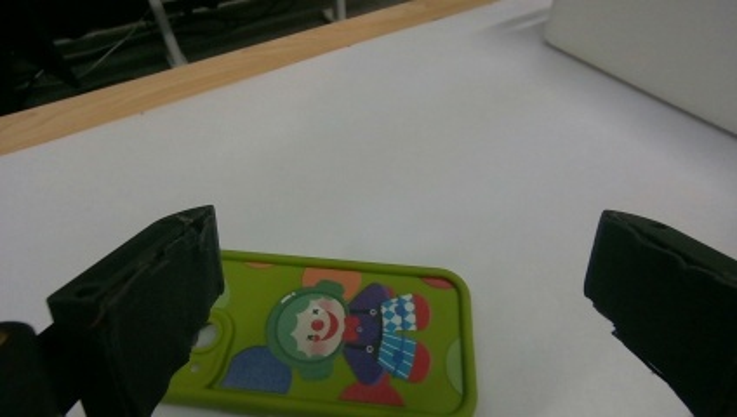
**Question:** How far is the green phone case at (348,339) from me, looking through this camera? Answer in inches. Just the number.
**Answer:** 6.8

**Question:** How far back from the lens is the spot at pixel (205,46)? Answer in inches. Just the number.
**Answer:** 65.9

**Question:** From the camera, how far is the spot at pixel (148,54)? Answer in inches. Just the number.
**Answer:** 63.5

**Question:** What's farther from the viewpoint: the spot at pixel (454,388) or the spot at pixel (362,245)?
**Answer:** spot at pixel (362,245)

